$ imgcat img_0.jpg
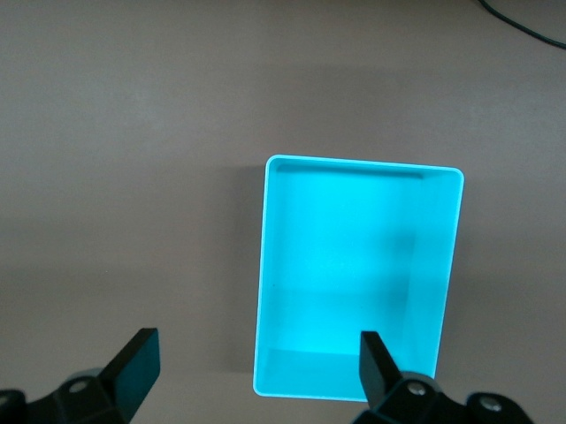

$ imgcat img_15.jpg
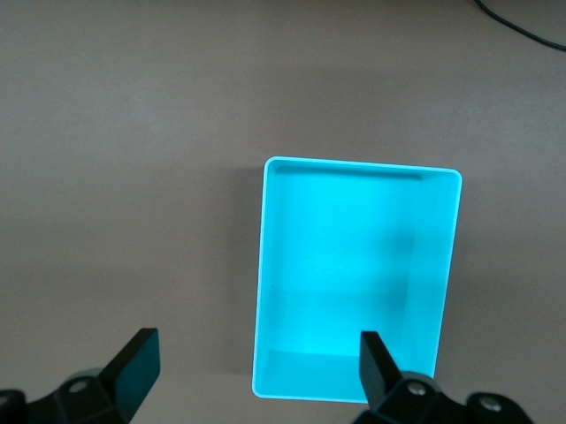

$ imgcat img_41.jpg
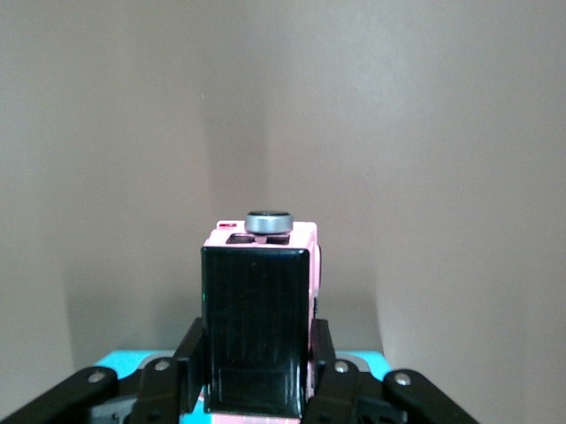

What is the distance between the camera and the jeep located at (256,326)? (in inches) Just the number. 5.1
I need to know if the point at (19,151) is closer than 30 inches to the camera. Yep.
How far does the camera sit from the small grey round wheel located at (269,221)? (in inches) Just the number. 5.6
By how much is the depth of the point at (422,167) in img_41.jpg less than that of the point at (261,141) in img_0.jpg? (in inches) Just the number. 6.8
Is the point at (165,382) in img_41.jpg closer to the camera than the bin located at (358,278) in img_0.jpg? Yep.
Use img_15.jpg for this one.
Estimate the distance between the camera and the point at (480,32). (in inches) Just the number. 19.1
